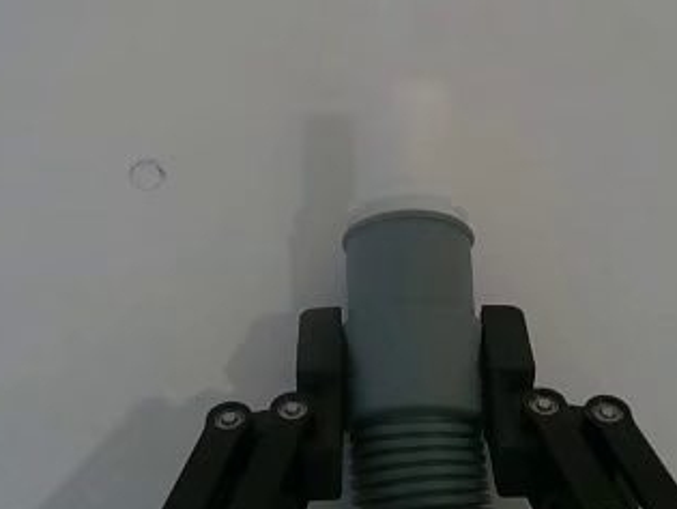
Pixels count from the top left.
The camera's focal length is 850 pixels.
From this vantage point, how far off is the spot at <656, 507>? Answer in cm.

13.4

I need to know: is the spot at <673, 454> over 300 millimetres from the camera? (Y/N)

N

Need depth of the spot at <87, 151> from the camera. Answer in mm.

203

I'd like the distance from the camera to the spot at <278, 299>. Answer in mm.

193

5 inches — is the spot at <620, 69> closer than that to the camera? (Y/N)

N

